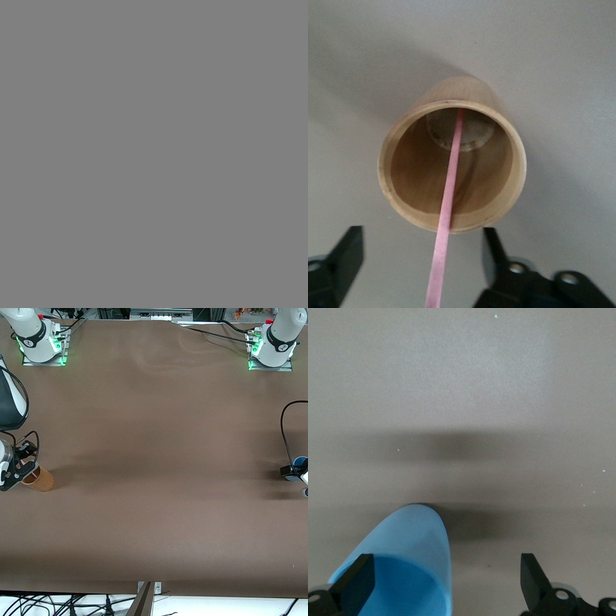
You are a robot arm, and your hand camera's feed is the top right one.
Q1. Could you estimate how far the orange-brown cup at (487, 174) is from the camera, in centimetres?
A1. 20.3 cm

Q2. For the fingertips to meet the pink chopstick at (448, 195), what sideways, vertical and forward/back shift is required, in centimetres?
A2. 1.4 cm to the right, 2.5 cm up, 0.7 cm forward

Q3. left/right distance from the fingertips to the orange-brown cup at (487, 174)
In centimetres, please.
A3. 4.4 cm to the right

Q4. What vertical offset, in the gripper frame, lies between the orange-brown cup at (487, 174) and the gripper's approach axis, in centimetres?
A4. 2.9 cm up

